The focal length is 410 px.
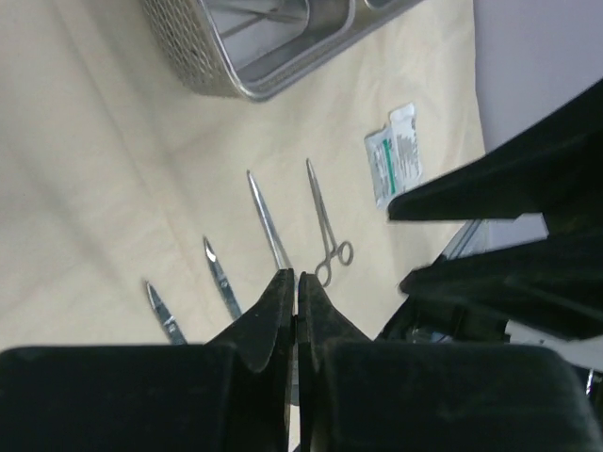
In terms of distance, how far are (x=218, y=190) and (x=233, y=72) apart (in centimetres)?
10.9

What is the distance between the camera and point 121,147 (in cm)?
25.9

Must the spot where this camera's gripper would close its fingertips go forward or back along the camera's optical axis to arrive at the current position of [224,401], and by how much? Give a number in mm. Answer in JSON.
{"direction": "back", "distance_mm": 116}

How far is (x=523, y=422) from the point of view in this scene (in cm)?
3.0

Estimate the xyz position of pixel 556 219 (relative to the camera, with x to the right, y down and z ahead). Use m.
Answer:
(0.112, -0.003, 0.178)

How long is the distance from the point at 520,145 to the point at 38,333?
0.268 meters

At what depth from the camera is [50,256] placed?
9.33 inches

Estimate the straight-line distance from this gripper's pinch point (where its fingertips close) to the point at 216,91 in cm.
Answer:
16.1

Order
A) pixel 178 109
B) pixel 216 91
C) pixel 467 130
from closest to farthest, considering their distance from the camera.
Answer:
1. pixel 216 91
2. pixel 178 109
3. pixel 467 130

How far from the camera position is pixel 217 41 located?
0.732 ft

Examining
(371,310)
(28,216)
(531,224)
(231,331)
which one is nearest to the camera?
(231,331)

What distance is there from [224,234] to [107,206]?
0.319 ft

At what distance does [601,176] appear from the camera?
155mm

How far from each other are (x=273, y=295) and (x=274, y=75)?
0.690 feet

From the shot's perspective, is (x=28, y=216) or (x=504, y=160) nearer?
(x=504, y=160)

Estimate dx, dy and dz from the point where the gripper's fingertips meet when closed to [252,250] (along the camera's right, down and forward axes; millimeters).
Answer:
(-40, 3, 208)

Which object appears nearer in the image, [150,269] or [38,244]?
[38,244]

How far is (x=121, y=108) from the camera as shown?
256 millimetres

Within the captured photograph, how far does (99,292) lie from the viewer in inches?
10.31

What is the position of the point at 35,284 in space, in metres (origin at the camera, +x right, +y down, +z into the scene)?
(-0.154, 0.034, 0.233)

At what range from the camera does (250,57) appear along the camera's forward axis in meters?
0.322

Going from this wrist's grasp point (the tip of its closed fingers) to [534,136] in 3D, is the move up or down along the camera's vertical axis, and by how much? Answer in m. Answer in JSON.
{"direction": "up", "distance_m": 0.051}

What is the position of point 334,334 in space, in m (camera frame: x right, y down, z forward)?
(0.007, 0.023, 0.085)

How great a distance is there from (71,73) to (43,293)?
12.9 cm

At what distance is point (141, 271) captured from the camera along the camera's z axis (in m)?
0.281

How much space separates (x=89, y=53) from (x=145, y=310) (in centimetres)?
17.0
